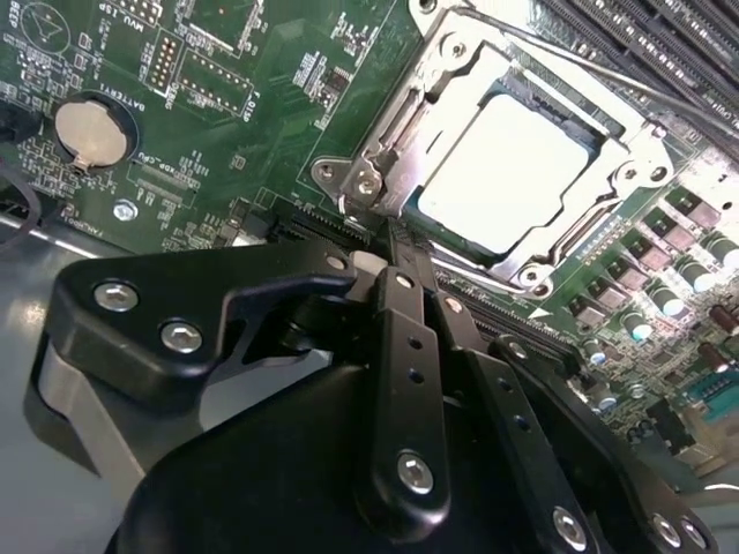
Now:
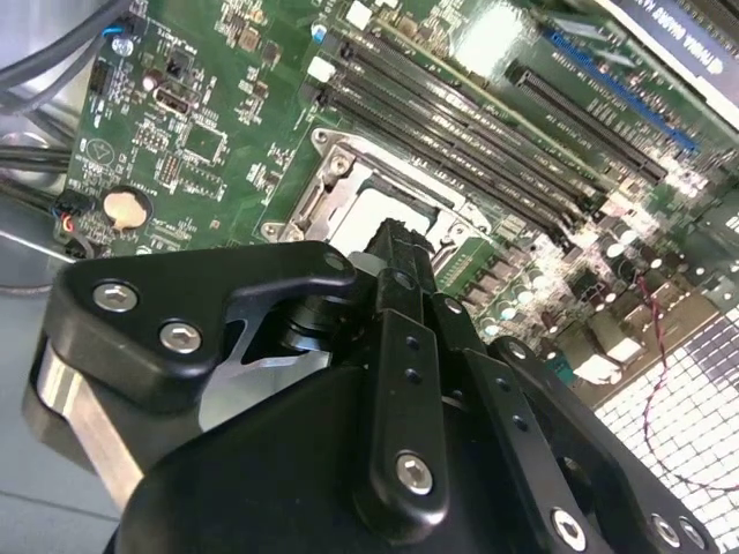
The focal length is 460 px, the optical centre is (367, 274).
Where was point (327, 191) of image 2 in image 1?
[429, 99]
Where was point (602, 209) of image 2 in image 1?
out of view
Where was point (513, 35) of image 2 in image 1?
out of view
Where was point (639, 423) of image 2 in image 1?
out of view
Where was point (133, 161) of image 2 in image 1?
[103, 46]
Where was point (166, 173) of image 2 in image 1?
[160, 70]
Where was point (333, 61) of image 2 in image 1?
out of view
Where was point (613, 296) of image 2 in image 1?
out of view
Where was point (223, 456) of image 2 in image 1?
on the gripper
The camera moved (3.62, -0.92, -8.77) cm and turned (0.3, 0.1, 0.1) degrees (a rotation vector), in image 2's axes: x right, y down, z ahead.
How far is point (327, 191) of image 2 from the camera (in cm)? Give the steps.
Match in image 1: (429, 99)
Lens distortion: small
Without the rotation = (429, 99) rotated by (-0.3, -0.1, -0.1) degrees = (428, 102)
Shift in x = 428 - 327 = 101 px
Pixels from centre = 428 - 367 = 61 px
Depth = (focal length * move right - pixels from centre * move ahead) / shift = (460 * 3.62 - 61 * (-8.77)) / 101 = (1665.2 - (-534.97)) / 101 = 2200.17 / 101 = 21.8 cm
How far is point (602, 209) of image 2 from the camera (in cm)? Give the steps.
Match in image 1: out of view, so can't triangulate
Depth by eye ≈ 22.5 cm
